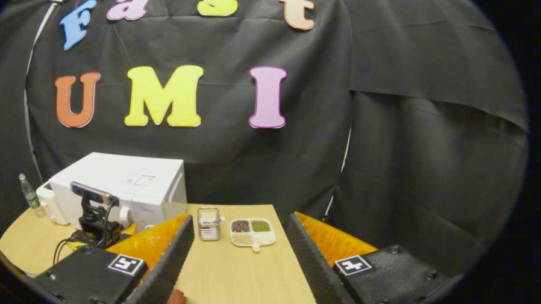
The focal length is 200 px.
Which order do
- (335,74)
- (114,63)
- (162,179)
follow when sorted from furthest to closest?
(335,74)
(114,63)
(162,179)

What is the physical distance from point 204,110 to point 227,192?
0.443 meters

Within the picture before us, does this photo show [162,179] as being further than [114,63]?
No

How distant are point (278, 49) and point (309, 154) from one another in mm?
569

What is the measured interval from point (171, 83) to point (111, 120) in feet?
1.135

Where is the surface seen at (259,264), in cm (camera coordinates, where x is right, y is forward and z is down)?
(-1.4, 47.0, 37.2)

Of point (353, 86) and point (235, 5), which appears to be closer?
point (235, 5)

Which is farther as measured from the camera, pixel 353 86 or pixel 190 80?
pixel 353 86

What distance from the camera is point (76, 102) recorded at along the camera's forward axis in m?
0.525

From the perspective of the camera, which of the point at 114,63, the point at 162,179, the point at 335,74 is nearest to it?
the point at 162,179

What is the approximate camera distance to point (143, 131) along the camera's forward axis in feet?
2.319

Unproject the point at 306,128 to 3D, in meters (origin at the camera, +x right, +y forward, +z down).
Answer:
(0.168, 0.870, -0.120)

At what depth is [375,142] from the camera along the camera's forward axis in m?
0.767

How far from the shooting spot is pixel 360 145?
2.791 feet

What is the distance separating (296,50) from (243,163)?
0.632 m

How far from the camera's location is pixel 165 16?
56.8 centimetres

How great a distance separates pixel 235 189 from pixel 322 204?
49.8cm

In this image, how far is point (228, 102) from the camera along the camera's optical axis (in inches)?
30.23

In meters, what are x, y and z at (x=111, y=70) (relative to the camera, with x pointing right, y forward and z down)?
(-0.690, 0.560, -0.413)

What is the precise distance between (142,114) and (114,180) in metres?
0.420

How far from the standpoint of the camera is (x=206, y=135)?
785 millimetres

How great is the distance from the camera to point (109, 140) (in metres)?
0.650

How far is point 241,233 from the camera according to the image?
1.929 feet
